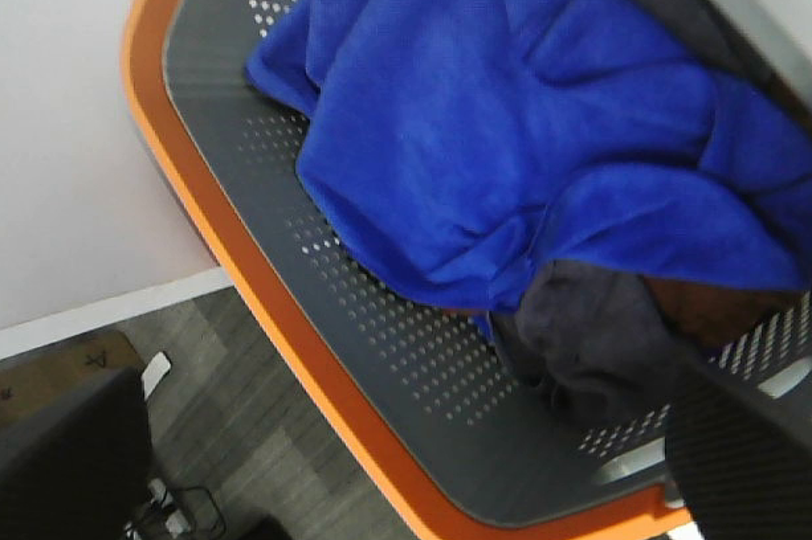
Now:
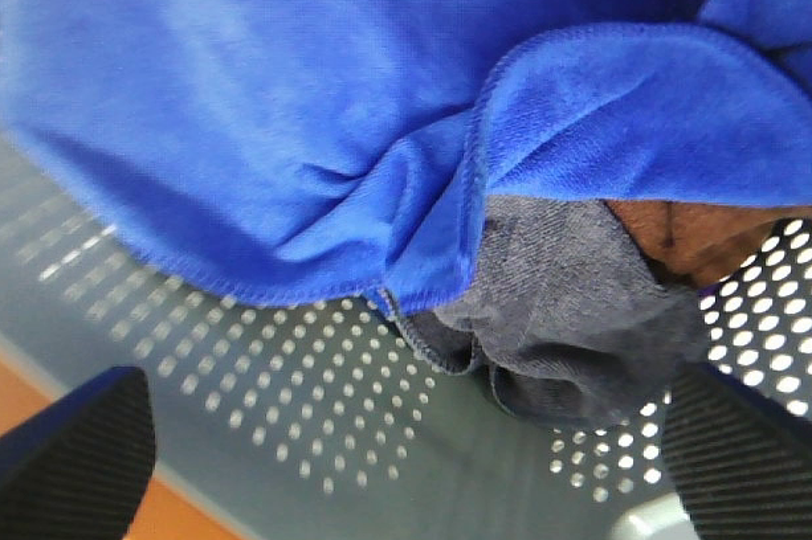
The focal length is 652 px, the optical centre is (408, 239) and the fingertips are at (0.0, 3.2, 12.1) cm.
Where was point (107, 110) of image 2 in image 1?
[352, 175]
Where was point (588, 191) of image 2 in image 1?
[629, 266]
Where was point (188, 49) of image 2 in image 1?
[404, 149]
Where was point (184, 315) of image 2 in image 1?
[366, 293]
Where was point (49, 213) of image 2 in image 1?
[312, 222]
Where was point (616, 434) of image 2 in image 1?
[625, 428]
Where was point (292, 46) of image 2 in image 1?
[461, 156]
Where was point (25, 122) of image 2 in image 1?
[310, 173]
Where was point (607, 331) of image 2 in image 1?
[631, 363]
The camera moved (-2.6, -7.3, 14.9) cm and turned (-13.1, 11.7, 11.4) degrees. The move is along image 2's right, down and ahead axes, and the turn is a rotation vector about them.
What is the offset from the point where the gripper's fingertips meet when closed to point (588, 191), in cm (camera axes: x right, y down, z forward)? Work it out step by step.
Match in image 1: (629, 266)
Lens distortion: small
Corrected for the turn = (629, 266) rotated by (13.1, -11.7, -11.4) degrees = (478, 88)
Disparity in x = 478 − 588 = -110 px
Pixels from centre = 478 − 408 = 70 px
Depth = (focal length × move right − pixels from centre × move ahead) / disparity = (652 × (-2.6) − 70 × 14.9) / (-110) = (-1695.2 − 1043) / (-110) = -2738.2 / (-110) = 24.9 cm
Right of the camera = (x − centre x) × depth / focal length = (588 − 408) × 24.9 / 652 = 6.9 cm
Down from the camera = (y − centre y) × depth / focal length = (191 − 239) × 24.9 / 652 = -1.8 cm
From the fingertips = (right, down, depth) − fingertips = (6.9, -1.8, 24.9) − (0.0, 3.2, 12.1) = (6.9, -5.0, 12.8) cm
Between the fingers? no
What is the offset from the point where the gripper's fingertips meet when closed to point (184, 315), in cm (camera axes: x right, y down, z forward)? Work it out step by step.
Match in image 1: (366, 293)
Lens distortion: small
Corrected for the turn = (366, 293) rotated by (13.1, -11.7, -11.4) degrees = (225, 164)
Disparity in y = 164 − 315 = -151 px
Pixels from centre = 164 − 239 = -75 px
Depth = (focal length × move down − pixels from centre × move ahead) / disparity = (652 × (-7.3) − (-75) × 14.9) / (-151) = (-4759.6 − (-1117.5)) / (-151) = -3642.1 / (-151) = 24.1 cm
Right of the camera = (x − centre x) × depth / focal length = (184 − 408) × 24.1 / 652 = -8.3 cm
Down from the camera = (y − centre y) × depth / focal length = (315 − 239) × 24.1 / 652 = 2.8 cm
From the fingertips = (right, down, depth) − fingertips = (-8.3, 2.8, 24.1) − (0.0, 3.2, 12.1) = (-8.3, -0.4, 12.0) cm
Between the fingers? no
